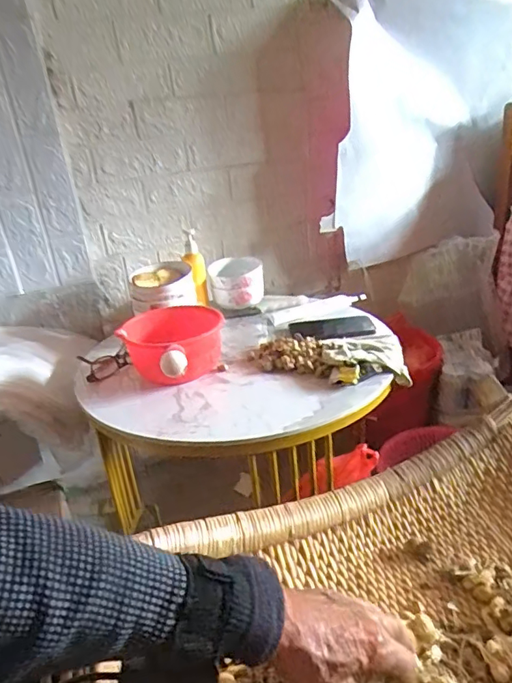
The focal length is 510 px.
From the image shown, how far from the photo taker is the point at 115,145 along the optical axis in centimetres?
118.8

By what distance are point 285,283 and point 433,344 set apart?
438 millimetres

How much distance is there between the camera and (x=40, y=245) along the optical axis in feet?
3.659

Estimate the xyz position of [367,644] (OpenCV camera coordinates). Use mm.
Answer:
(82, 223, 378)

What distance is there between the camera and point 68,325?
3.920 ft

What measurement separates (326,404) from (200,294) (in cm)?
62.8

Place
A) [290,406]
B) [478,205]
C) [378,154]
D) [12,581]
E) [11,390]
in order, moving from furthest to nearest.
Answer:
[478,205] → [378,154] → [11,390] → [290,406] → [12,581]

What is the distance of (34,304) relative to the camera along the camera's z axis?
3.810 ft

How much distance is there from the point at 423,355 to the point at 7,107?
1053 millimetres

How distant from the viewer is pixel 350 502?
0.678 metres

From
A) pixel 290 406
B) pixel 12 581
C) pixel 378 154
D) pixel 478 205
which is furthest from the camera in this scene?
pixel 478 205

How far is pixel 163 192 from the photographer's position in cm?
121.6

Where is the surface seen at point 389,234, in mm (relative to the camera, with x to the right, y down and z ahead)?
(350, -280, 1351)

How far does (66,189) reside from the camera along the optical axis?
1.006 metres

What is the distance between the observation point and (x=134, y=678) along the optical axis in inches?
14.13

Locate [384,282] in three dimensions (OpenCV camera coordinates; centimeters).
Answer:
(34.8, -15.9, 139.1)

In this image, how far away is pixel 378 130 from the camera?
124.0 centimetres

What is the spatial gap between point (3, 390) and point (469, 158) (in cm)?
128.4

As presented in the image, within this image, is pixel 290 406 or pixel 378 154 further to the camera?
pixel 378 154

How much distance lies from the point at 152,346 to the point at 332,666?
55.2 cm

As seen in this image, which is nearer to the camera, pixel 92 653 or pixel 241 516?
pixel 92 653

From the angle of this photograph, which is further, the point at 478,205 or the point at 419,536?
the point at 478,205

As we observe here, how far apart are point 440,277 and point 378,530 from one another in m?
0.903
